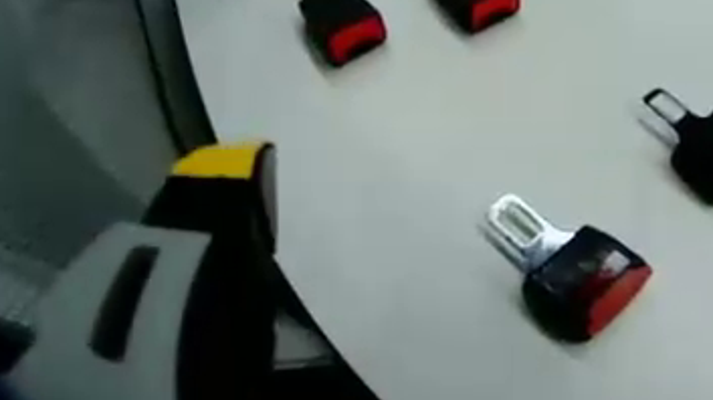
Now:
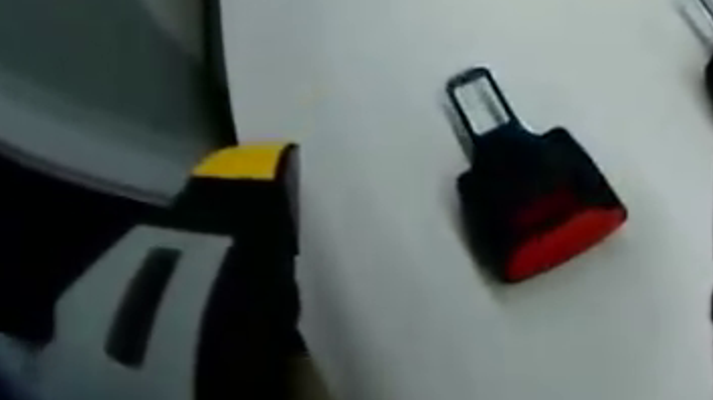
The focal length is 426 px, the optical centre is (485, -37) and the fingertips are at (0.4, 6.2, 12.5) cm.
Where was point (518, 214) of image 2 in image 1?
[580, 284]
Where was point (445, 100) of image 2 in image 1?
[485, 228]
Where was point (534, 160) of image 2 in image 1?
[577, 246]
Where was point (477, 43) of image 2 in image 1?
[488, 175]
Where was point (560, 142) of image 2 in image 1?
[590, 233]
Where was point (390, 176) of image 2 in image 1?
[459, 294]
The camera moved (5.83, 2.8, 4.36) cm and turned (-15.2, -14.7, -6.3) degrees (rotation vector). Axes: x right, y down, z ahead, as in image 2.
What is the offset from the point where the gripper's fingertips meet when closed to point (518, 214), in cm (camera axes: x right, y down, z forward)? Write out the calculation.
Match in image 1: (580, 284)
Lens distortion: too large to triangulate
Depth by eye ≈ 12.0 cm
Right of the camera ≈ 1.1 cm
Down from the camera ≈ 8.1 cm
Offset = (right, down, depth) - fingertips = (1.1, 8.1, 12.0) - (0.4, 6.2, 12.5) = (0.7, 1.9, -0.5) cm
Is that point where the fingertips would close? no
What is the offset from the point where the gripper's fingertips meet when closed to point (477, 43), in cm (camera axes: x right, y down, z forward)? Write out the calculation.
Match in image 1: (488, 175)
Lens distortion: noticeable, but triangulation still works here
With the camera's turn undone = (488, 175) rotated by (15.2, 14.7, 6.3) degrees = (579, 56)
Parallax in x = 579 - 477 = 102 px
Pixels from centre = 579 - 485 = 94 px
Depth = (focal length × move right - pixels from centre × move ahead) / parallax = (426 × 5.83 - 94 × 4.36) / 102 = (2483.58 - 409.84) / 102 = 2073.74 / 102 = 20.3 cm
Right of the camera = (x - centre x) × depth / focal length = (477 - 485) × 20.3 / 426 = -0.4 cm
Down from the camera = (y - centre y) × depth / focal length = (43 - (-37)) × 20.3 / 426 = 3.8 cm
Offset = (right, down, depth) - fingertips = (-0.4, 3.8, 20.3) - (0.4, 6.2, 12.5) = (-0.8, -2.4, 7.8) cm
Is that point where the fingertips would close? no
